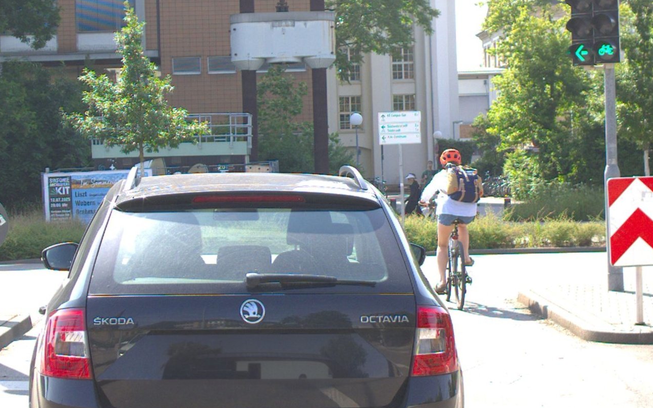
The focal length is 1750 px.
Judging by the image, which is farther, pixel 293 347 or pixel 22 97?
pixel 22 97

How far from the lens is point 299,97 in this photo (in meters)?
69.0

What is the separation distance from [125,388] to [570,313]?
1067 cm

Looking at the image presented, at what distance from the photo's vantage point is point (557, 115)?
3129 inches

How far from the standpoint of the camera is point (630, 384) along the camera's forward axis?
12181 millimetres

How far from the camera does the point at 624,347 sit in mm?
14605

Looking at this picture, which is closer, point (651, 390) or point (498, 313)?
point (651, 390)

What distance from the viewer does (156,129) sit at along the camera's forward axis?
4200 cm

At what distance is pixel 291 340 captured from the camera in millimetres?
6274

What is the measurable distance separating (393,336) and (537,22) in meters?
72.1

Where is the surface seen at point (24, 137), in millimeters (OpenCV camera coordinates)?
(-10637, -2318, 61206)

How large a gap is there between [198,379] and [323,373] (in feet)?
1.48

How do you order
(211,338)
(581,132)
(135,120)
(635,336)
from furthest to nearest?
(581,132) → (135,120) → (635,336) → (211,338)

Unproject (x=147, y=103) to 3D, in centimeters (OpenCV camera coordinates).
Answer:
(-436, -243, 4238)

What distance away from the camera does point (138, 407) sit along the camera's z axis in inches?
247

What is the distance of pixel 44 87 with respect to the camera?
62885mm

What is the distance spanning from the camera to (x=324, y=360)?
6235mm

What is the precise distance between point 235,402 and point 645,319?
988cm

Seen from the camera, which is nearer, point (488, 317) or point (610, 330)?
point (610, 330)

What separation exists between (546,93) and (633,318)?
2559 inches

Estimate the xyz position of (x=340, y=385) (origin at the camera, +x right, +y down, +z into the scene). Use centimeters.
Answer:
(5, 64, 624)

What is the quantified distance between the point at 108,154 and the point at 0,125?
12.2 ft

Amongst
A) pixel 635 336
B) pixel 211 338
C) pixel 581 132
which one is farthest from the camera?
pixel 581 132
